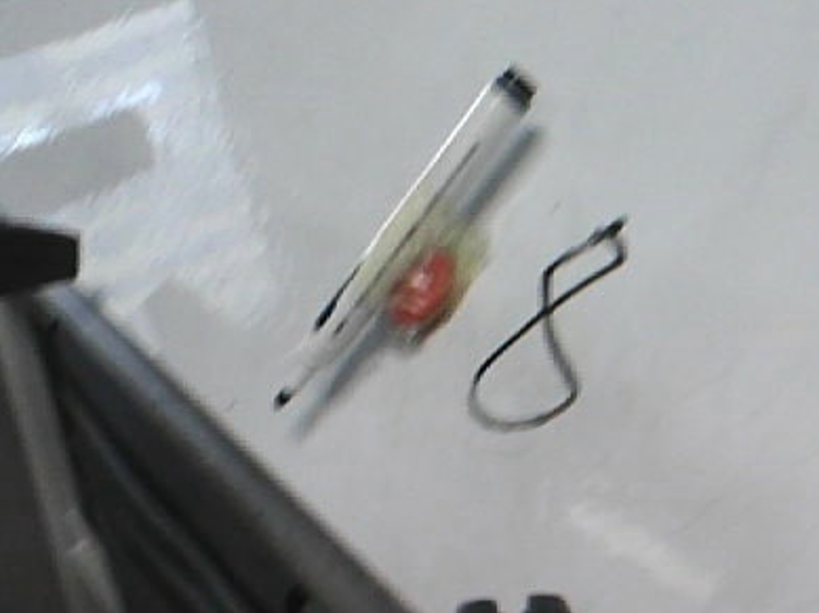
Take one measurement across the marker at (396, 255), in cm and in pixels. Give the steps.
True size: about 14.8 cm
Opposite edges: (289, 401), (527, 80)
Apparent size = sqrt((527 - 289)^2 + (401 - 80)^2) = 400 px
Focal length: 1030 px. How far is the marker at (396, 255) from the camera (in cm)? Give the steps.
Depth = focal length * true size / apparent size = 1030 * 14.8 / 400 = 38.1 cm
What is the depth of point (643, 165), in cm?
31.7
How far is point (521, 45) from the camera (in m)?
0.372
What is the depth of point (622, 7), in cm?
34.5
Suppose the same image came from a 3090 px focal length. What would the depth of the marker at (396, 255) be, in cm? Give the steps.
Depth = focal length * true size / apparent size = 3090 * 14.8 / 400 = 114.3 cm
